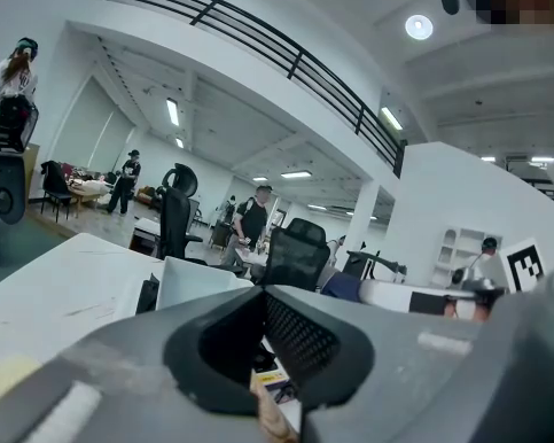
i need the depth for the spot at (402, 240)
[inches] Approx. 120.0 in
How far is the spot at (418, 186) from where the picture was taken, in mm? Approx. 2967 mm
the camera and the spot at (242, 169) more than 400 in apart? Nope
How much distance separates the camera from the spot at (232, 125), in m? Approx. 3.048 m
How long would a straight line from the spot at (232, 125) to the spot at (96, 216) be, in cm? Approx. 321.0 cm
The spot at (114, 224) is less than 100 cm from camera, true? Nope
